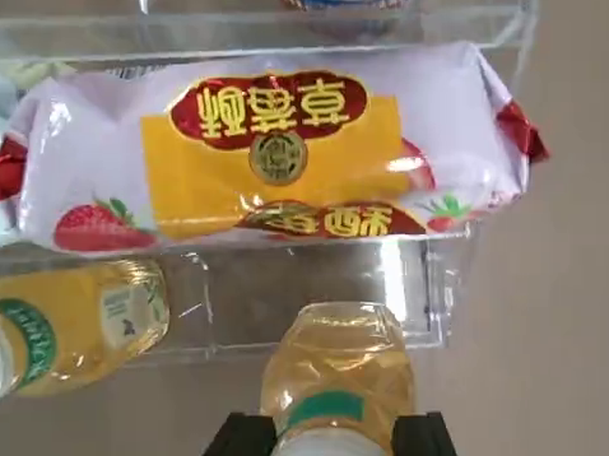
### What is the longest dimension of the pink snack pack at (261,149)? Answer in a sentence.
The physical length of the pink snack pack at (261,149) comes to roughly 163 millimeters.

